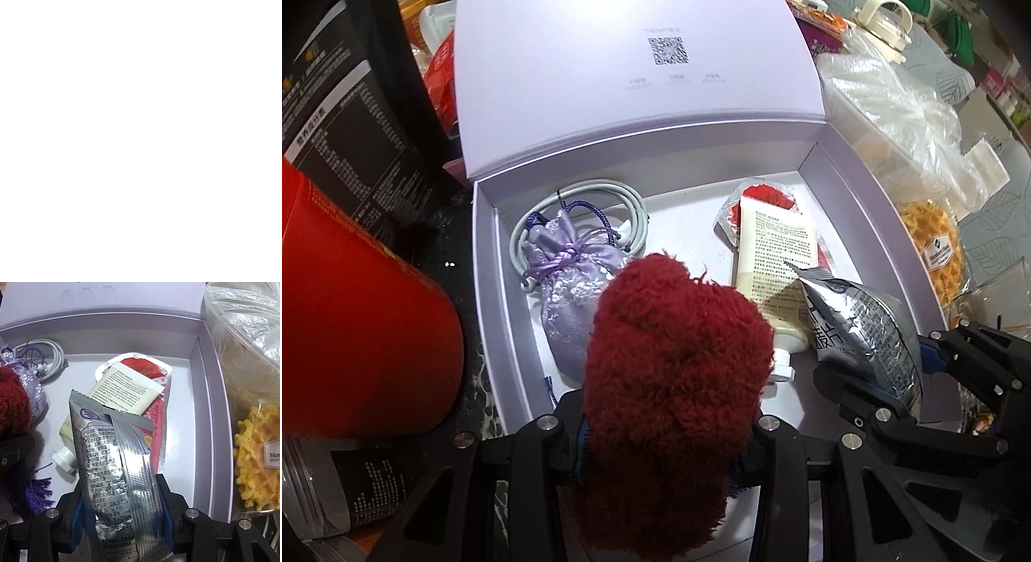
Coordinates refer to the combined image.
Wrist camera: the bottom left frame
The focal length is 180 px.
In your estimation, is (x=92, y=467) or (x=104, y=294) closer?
(x=92, y=467)

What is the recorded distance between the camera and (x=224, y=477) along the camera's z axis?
0.317 ft

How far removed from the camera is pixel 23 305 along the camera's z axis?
0.13m

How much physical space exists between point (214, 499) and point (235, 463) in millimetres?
40

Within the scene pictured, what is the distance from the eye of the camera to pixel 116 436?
0.305ft

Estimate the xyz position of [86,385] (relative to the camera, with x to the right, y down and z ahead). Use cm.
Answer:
(-5.1, -3.6, 17.1)

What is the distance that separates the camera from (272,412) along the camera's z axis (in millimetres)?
114

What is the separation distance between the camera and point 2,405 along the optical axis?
8.7 cm

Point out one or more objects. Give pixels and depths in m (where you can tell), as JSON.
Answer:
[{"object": "wrapped waffle", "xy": [279, 455]}, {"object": "clear plastic bag", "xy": [273, 325]}, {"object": "purple tassel", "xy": [37, 491], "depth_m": 0.129}, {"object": "silver foil sachet", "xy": [116, 464], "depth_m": 0.085}, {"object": "red-and-silver flat pack", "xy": [155, 376], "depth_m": 0.168}, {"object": "open lilac box", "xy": [215, 381], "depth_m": 0.123}]

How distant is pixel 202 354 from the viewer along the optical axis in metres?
0.15

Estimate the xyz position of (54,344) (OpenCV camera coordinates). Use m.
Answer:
(-0.087, -0.082, 0.163)

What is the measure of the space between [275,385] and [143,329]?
4.76 inches

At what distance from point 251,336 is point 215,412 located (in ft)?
0.20

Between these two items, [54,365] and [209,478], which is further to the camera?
[54,365]

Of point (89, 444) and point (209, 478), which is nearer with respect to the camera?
point (89, 444)

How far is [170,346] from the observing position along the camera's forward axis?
0.558 ft

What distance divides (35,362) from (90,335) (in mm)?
69

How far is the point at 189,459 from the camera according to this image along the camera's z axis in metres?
0.14
